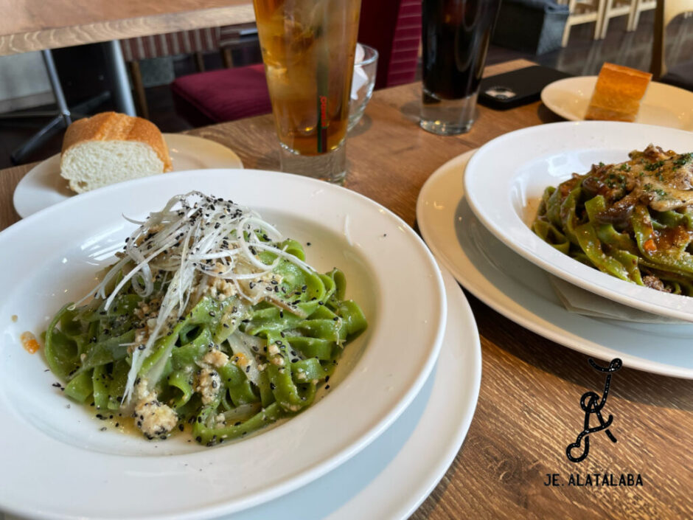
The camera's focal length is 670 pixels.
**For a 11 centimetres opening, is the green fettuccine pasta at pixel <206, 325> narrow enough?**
No.

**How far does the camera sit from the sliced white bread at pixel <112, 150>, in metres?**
0.545 metres.

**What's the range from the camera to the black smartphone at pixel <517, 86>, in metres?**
0.714 metres.

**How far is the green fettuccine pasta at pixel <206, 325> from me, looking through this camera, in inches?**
14.5 inches.

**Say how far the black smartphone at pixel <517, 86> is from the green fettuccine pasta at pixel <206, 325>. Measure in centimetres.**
48.6 centimetres.

